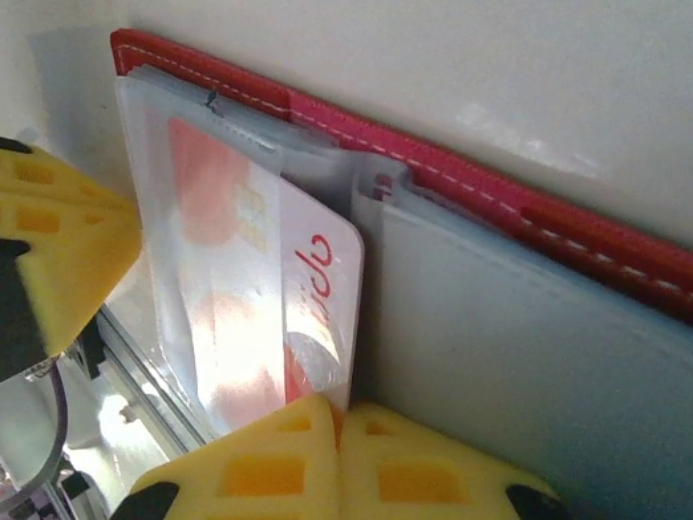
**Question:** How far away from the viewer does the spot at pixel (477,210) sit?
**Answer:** Around 2.6 inches.

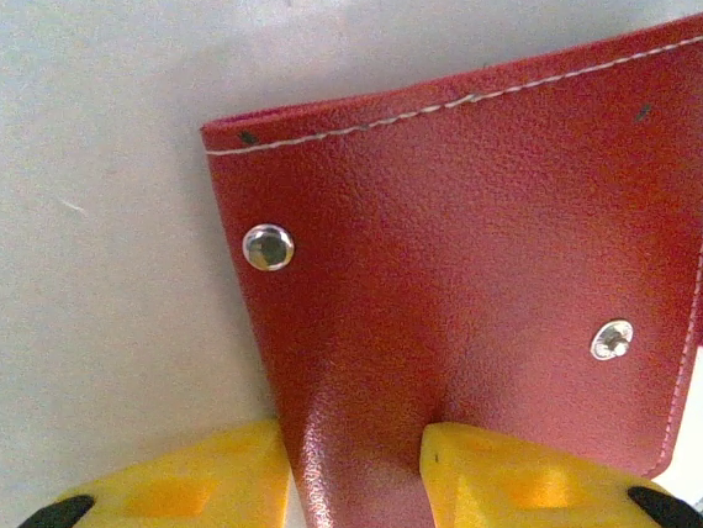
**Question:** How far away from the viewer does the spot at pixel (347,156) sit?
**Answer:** Around 2.5 inches.

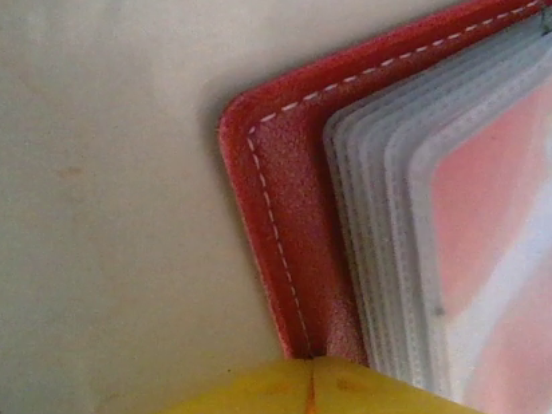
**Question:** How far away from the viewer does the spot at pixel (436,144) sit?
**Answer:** Around 2.4 inches.

